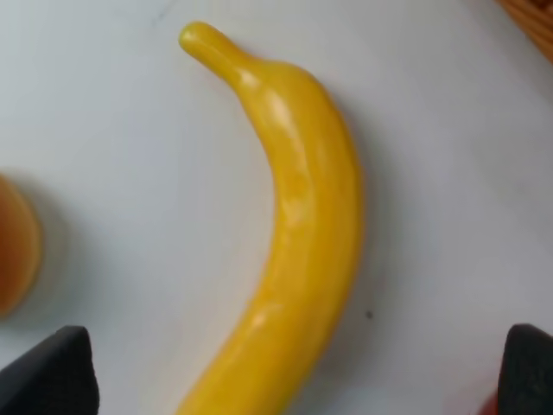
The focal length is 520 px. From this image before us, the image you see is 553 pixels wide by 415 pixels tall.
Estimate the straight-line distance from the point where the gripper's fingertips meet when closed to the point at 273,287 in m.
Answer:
0.074

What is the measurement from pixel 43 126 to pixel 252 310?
11.8cm

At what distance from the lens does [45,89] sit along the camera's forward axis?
0.221 meters

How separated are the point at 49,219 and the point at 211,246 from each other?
70mm

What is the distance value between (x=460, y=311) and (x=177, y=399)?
0.432ft

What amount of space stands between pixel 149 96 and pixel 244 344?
111 mm

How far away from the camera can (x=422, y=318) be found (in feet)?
0.767

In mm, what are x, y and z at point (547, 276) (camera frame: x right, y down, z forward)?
(122, 29, 235)

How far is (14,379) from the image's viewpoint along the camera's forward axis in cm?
9.4

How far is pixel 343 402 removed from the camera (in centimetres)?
23.6

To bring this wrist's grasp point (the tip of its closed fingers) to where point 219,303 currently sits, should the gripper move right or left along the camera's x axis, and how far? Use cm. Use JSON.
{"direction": "left", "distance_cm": 2.9}

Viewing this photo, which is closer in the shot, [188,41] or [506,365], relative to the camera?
[506,365]

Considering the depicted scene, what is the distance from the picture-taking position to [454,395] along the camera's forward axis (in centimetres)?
23.7

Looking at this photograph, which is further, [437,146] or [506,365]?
[437,146]

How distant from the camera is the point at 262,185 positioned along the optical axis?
0.227 metres

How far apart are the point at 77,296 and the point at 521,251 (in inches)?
7.74

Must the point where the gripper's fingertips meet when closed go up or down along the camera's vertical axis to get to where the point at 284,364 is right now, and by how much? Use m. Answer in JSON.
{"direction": "down", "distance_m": 0.025}

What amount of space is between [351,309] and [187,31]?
0.446ft

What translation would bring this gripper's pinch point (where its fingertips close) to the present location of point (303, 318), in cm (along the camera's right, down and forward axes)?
(0.6, 0.9, 7.2)

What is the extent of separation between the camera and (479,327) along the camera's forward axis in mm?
235

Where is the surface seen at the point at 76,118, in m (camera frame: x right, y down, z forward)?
(-0.084, -0.040, 0.223)

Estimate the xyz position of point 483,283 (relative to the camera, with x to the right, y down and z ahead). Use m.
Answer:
(0.093, 0.032, 0.234)

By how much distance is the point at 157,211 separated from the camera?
0.744ft

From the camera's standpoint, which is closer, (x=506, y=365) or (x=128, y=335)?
(x=506, y=365)

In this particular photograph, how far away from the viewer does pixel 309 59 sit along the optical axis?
22.5cm
